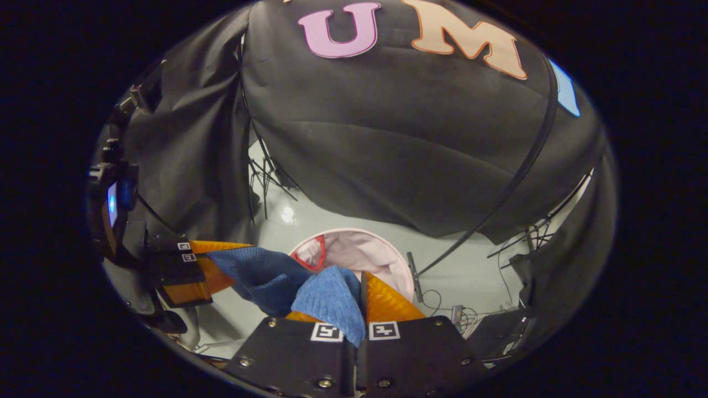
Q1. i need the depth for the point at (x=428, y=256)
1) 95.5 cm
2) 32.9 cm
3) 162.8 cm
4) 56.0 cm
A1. 1

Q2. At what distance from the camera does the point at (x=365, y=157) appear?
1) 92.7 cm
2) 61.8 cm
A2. 2

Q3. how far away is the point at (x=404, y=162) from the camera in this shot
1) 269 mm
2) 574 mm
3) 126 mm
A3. 2

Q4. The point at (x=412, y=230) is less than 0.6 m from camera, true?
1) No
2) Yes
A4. 1

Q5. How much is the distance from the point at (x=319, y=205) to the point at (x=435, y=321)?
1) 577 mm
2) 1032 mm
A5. 2

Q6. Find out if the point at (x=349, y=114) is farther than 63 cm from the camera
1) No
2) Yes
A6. 1

